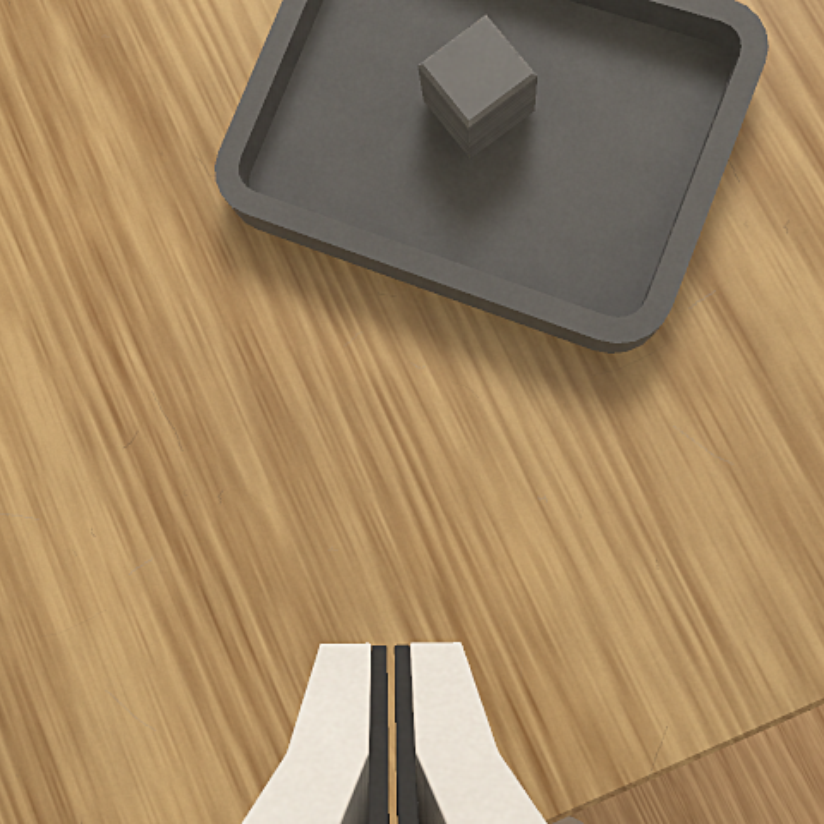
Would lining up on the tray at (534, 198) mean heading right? Yes
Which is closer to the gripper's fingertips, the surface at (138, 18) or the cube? The cube
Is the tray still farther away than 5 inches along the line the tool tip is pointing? Yes
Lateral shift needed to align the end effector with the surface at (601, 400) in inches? Right by 2.5 inches
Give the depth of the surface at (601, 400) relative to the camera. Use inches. Approx. 10.6 inches
